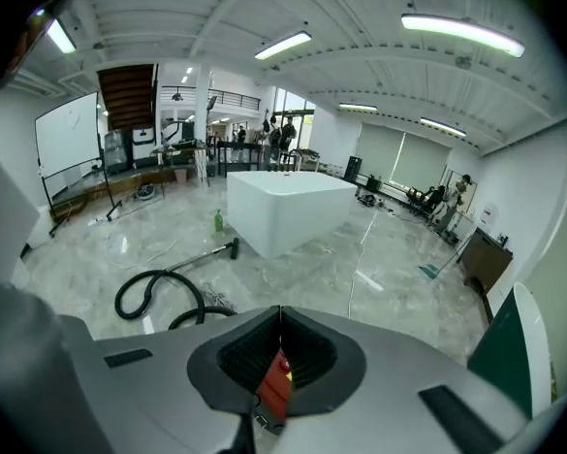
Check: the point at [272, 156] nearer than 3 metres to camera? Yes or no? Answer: no
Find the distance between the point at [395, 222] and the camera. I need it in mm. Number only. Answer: 2704
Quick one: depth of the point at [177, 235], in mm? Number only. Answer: 1310
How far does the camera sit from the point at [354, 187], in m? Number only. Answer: 1.755
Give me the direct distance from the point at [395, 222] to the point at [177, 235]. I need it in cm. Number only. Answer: 378.2
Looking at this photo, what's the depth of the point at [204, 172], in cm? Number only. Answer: 319.6
